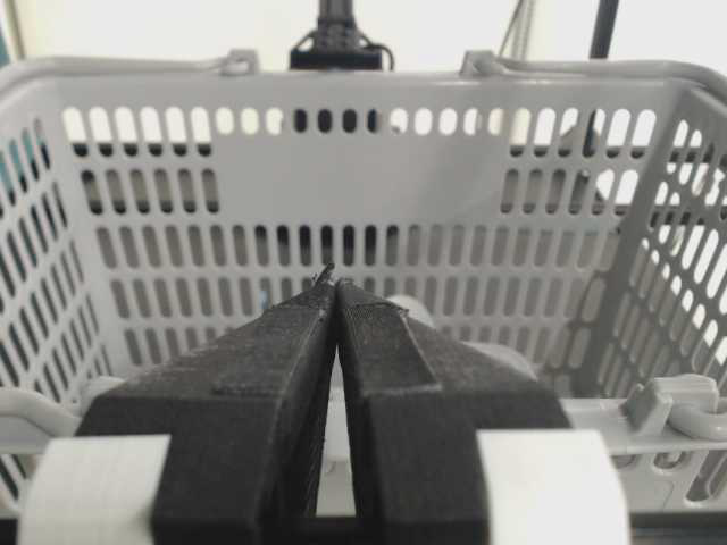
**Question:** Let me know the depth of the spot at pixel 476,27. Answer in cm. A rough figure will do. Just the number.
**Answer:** 104

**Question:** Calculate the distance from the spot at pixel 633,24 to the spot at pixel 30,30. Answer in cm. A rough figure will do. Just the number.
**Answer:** 87

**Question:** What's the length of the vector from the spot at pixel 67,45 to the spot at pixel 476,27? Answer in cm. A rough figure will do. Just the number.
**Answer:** 59

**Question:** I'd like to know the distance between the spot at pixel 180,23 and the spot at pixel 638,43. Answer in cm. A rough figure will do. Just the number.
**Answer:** 68

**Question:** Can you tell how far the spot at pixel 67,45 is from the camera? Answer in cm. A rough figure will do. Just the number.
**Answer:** 103

